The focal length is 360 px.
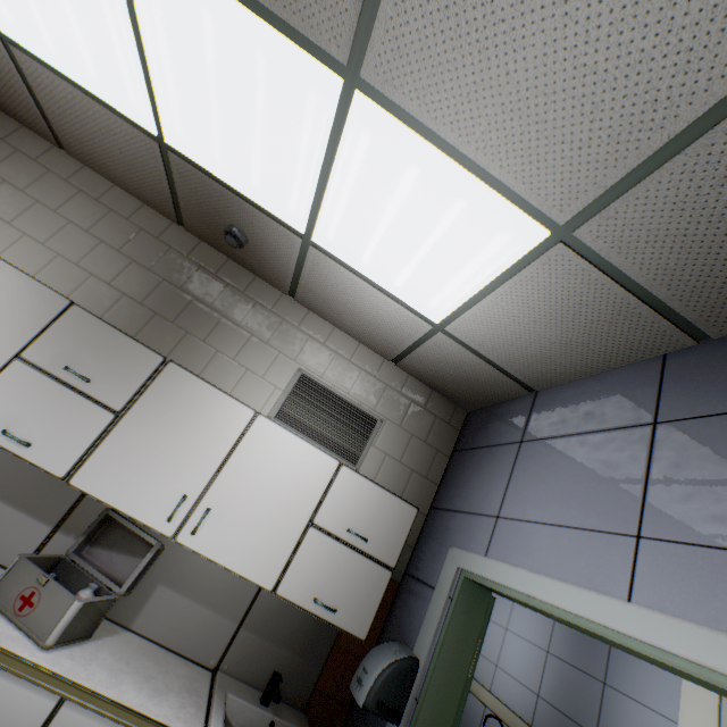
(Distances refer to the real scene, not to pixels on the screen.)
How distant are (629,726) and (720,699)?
36.5 inches

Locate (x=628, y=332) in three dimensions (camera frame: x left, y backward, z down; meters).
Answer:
(-1.24, -1.70, -0.15)

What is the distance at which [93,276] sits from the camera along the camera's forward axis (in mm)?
2568

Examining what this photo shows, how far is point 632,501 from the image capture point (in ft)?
4.73

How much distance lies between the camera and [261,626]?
7.43 feet

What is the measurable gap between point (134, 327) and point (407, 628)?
2676mm

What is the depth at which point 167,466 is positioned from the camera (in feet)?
6.56

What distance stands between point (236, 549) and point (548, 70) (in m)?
2.43

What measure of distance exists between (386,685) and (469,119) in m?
2.59

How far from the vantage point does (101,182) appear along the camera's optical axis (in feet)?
9.12

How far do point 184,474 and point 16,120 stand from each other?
9.80 ft

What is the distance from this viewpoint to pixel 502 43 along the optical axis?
1.07 metres

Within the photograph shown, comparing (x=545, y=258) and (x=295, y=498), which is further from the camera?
(x=295, y=498)

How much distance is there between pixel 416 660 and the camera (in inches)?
77.0

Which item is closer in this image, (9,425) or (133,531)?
(9,425)

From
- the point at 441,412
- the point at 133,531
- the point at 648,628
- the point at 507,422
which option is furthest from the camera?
the point at 441,412

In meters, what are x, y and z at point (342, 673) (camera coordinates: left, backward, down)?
(0.14, -2.34, 1.99)

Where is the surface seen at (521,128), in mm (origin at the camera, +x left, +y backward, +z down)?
(-533, -1223, -789)

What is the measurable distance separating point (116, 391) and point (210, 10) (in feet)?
5.95

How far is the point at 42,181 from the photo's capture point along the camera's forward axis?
2650 mm

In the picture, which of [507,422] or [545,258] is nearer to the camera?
[545,258]

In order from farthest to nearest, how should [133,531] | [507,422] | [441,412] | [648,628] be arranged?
[441,412], [507,422], [133,531], [648,628]

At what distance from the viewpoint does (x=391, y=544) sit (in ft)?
7.36
